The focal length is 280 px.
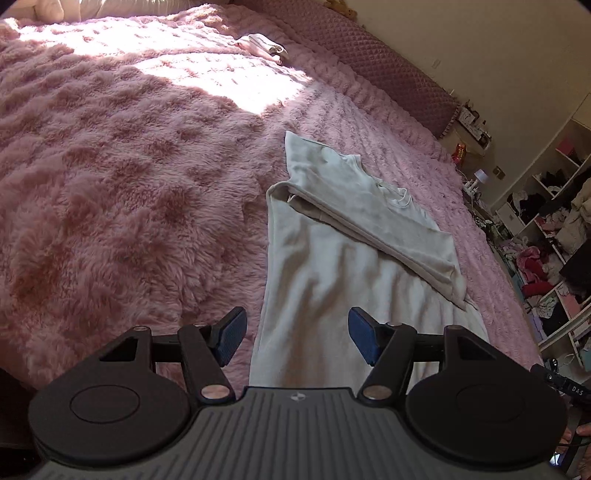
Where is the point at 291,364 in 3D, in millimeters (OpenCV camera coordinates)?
(-4, 99, 218)

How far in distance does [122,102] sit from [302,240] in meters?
0.342

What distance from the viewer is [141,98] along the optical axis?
1.121 feet

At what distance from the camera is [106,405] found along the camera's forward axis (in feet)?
0.147

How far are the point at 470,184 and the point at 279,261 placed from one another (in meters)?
1.822

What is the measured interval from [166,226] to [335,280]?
0.192 m

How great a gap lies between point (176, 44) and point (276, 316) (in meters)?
0.829

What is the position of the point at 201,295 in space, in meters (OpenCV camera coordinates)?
(-0.080, 0.041, 0.219)

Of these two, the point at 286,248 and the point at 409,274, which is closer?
the point at 286,248

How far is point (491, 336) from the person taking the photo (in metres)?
0.474

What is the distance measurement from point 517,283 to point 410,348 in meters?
2.595

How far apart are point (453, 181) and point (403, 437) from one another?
1.704 metres

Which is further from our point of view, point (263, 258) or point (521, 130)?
point (521, 130)

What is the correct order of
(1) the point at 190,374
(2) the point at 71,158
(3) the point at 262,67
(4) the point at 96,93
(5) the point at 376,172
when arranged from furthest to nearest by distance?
(3) the point at 262,67
(5) the point at 376,172
(4) the point at 96,93
(2) the point at 71,158
(1) the point at 190,374

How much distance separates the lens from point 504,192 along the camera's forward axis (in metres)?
2.321

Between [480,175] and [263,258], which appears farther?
[480,175]

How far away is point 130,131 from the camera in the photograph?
0.946 ft

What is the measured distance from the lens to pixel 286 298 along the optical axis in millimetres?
261

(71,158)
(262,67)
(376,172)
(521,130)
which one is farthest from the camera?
(521,130)

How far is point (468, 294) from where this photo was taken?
1.756ft

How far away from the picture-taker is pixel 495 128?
1930 mm

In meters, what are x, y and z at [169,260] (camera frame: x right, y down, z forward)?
(-0.109, 0.012, 0.220)

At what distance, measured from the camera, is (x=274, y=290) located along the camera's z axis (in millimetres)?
259
